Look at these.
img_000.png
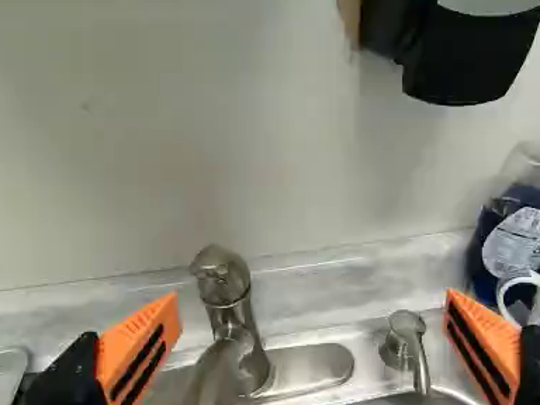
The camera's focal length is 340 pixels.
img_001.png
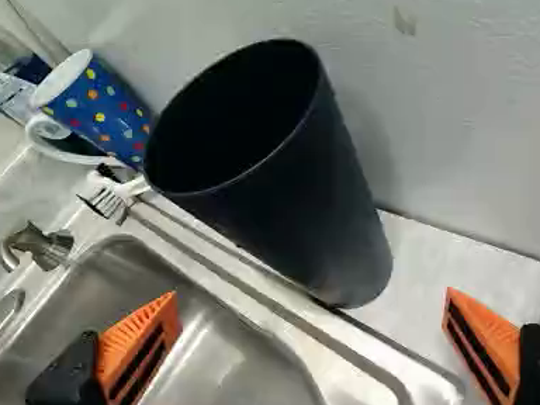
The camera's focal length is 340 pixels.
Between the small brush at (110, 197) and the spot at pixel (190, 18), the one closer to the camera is the spot at pixel (190, 18).
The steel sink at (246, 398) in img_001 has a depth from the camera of 446 millimeters.
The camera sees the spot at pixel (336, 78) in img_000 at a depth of 317 millimeters.
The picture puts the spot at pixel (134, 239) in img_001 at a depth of 429 millimeters.
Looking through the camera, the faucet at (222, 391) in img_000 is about 195 millimeters away.
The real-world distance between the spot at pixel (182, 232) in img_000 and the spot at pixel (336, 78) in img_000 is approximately 237 millimeters.
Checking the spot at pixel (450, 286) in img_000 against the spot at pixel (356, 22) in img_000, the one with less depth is the spot at pixel (356, 22) in img_000.
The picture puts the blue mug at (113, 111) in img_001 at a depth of 415 millimeters.
